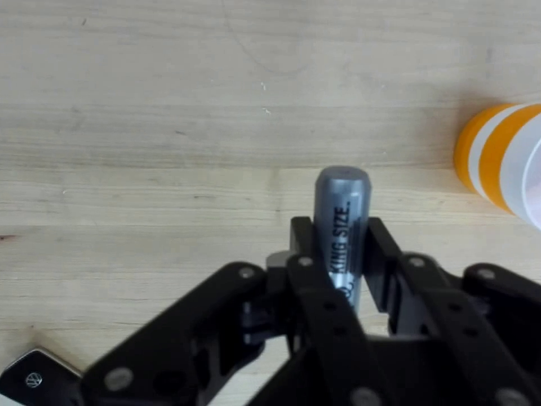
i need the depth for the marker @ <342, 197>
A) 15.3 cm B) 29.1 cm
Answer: A) 15.3 cm
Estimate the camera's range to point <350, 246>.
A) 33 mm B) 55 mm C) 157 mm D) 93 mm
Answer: C) 157 mm
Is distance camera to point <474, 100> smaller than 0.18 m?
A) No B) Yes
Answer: A) No
